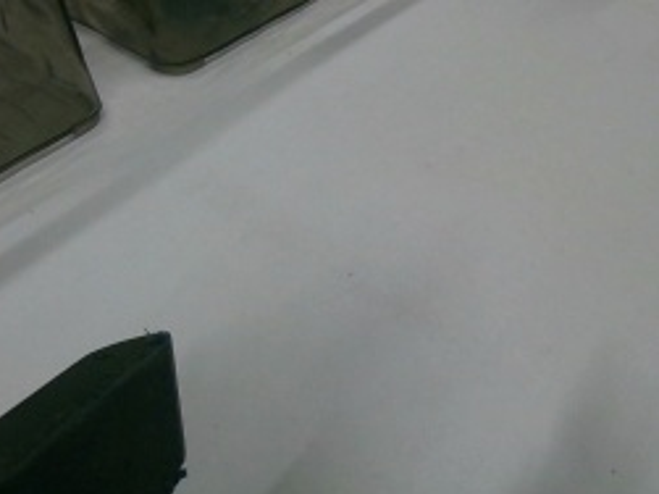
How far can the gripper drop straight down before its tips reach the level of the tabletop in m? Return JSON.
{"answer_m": 0.025}
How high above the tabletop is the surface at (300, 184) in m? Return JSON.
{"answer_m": 0.000}
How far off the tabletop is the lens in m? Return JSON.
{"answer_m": 0.118}
